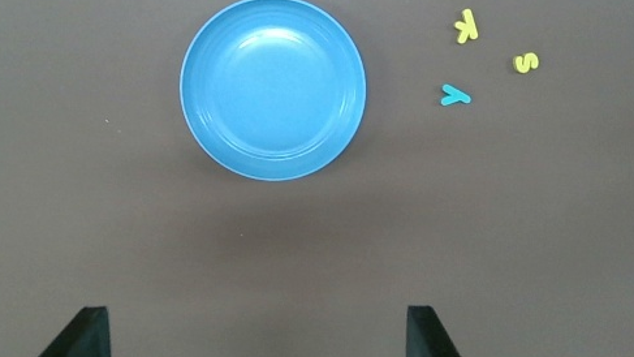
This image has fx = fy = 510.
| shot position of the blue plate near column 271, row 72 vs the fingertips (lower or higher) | higher |
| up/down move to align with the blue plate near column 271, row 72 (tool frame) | up: 3 inches |
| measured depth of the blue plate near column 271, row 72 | 22 inches |
